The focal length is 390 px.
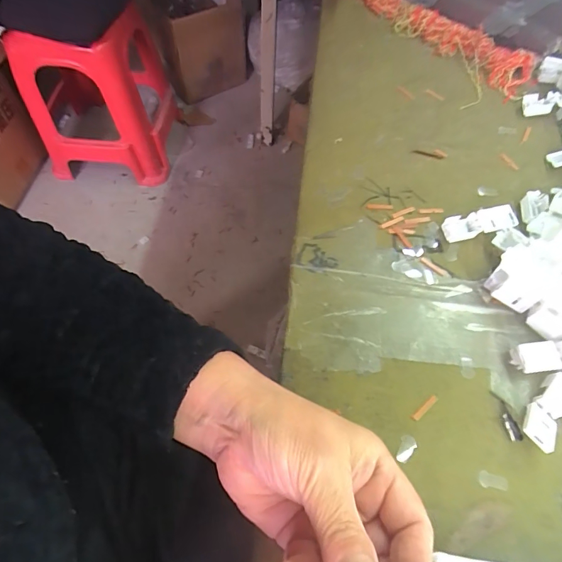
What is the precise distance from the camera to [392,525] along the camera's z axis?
18.7 centimetres

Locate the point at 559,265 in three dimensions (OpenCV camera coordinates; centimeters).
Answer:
(19.6, -1.1, 27.5)

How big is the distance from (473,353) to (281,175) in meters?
1.14

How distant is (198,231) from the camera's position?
1.23 meters

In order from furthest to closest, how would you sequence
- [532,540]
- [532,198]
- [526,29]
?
[526,29] > [532,198] > [532,540]

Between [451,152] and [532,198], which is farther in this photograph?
[451,152]

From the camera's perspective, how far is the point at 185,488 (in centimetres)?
31.1

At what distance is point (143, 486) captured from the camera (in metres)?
0.30

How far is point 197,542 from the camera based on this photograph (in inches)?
12.02

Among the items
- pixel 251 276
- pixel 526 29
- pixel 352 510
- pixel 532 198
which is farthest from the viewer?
pixel 251 276

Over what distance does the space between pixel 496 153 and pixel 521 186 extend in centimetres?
4.3

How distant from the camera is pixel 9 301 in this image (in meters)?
0.24

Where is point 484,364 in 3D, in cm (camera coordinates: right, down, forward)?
(14.3, 5.9, 27.6)

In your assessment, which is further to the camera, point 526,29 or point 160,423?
point 526,29

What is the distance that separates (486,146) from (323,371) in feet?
0.91

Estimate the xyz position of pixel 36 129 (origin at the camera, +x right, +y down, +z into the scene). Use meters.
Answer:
(-0.707, -0.436, 1.132)

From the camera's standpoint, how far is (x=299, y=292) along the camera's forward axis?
0.976 ft

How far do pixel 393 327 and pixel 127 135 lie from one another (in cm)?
113.5

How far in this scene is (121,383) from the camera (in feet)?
0.79

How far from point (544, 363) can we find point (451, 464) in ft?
0.31

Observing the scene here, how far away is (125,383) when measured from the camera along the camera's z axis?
0.788 ft

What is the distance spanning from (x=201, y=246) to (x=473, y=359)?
3.373 ft

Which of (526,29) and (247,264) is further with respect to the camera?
(247,264)
